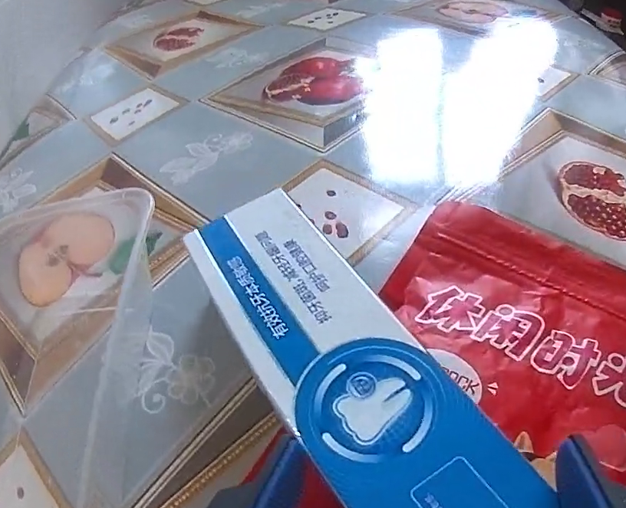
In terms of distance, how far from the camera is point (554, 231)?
0.204 meters

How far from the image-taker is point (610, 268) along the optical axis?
0.593ft

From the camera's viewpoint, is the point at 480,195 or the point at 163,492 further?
the point at 480,195

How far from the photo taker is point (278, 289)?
0.492 feet

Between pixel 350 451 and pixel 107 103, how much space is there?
35.5 centimetres

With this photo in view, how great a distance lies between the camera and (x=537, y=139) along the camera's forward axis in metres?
0.254

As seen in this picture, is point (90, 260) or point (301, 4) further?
point (301, 4)

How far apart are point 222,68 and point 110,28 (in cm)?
23.2

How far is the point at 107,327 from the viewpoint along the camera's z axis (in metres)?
0.205

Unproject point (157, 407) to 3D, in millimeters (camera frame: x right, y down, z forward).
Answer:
(-64, 57, 175)

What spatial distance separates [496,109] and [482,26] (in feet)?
0.518

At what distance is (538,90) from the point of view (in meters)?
0.292

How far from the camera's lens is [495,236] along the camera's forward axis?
0.196 metres

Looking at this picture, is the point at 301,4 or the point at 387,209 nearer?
the point at 387,209

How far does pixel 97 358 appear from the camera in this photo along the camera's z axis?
0.194 m

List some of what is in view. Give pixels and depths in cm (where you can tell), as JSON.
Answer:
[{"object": "red snack bag", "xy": [540, 336], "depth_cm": 16.3}, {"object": "clear plastic tray", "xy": [18, 382]}]

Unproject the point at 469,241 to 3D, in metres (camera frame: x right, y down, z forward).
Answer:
(0.067, -0.006, 0.196)

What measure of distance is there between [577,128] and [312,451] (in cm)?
25.7
